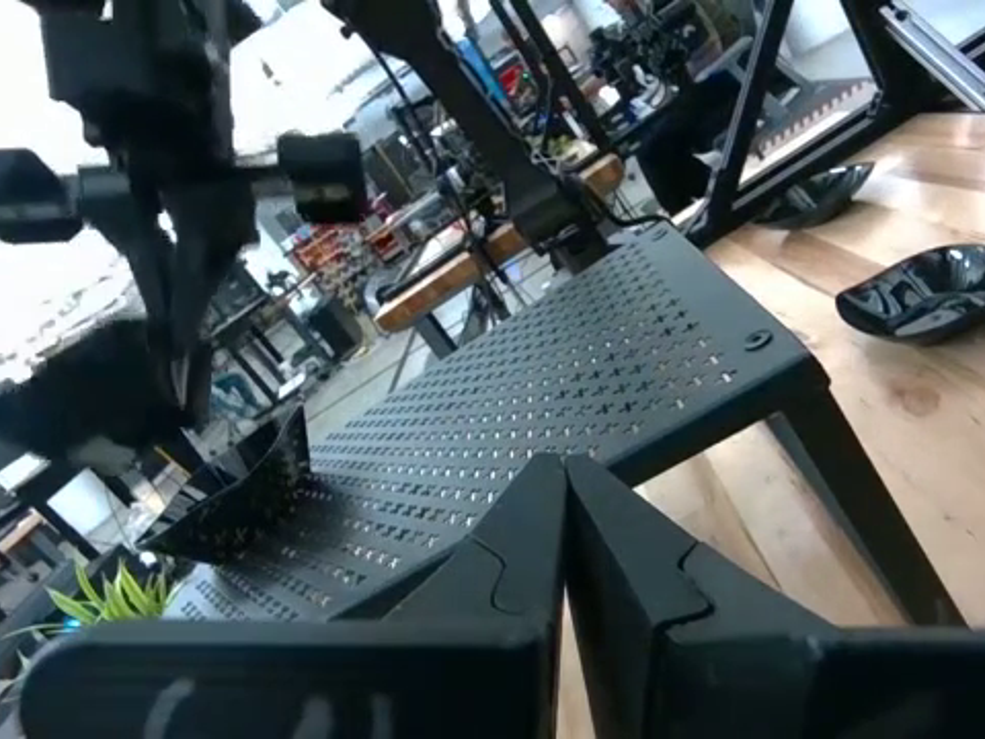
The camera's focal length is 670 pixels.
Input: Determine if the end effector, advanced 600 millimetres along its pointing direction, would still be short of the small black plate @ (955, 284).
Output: Nope
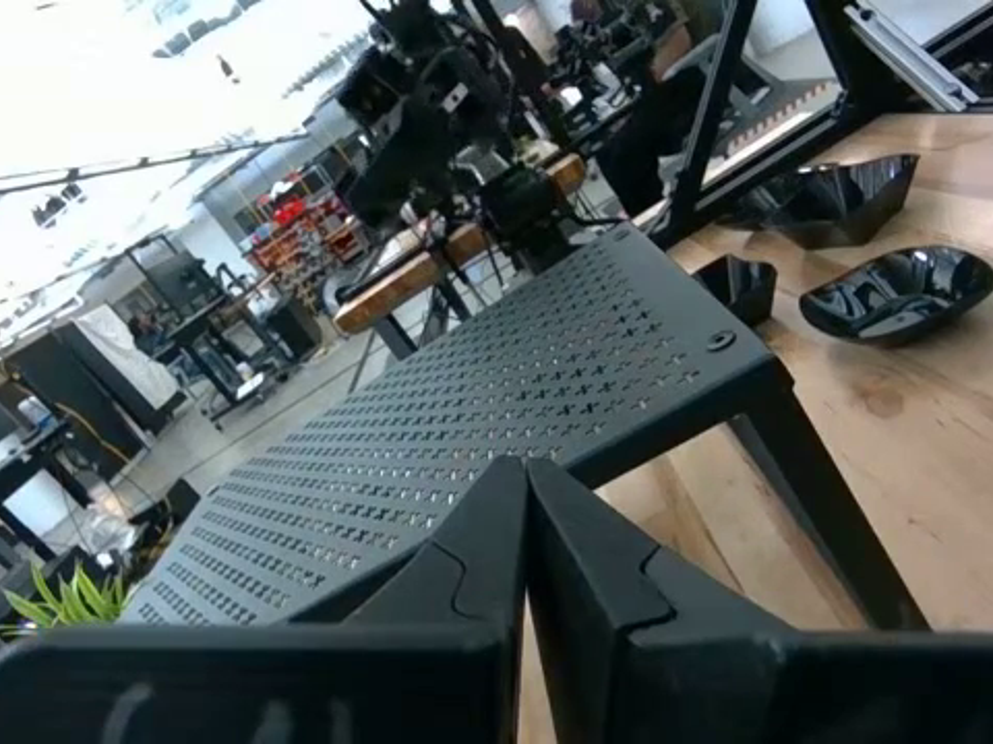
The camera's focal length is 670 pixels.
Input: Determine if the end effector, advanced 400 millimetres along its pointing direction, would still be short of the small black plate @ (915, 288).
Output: Nope
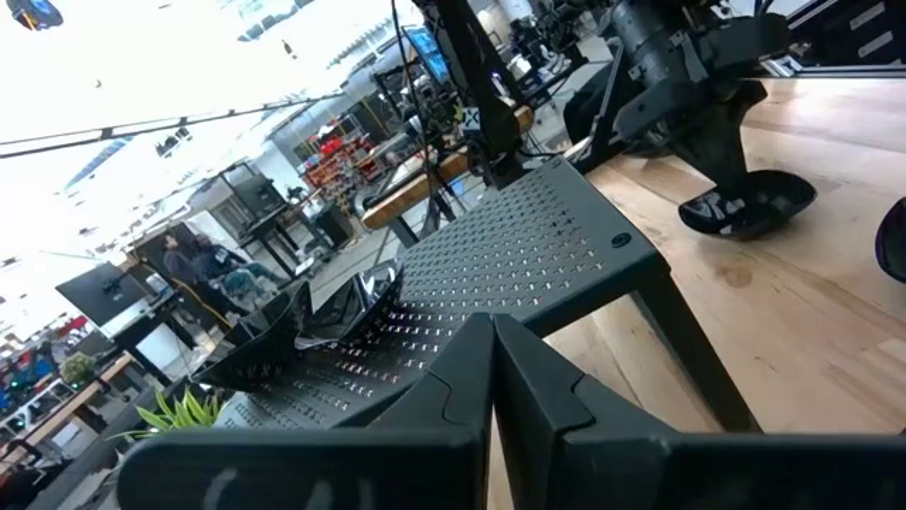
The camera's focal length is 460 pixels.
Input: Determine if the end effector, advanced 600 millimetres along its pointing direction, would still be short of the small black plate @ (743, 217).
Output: Nope
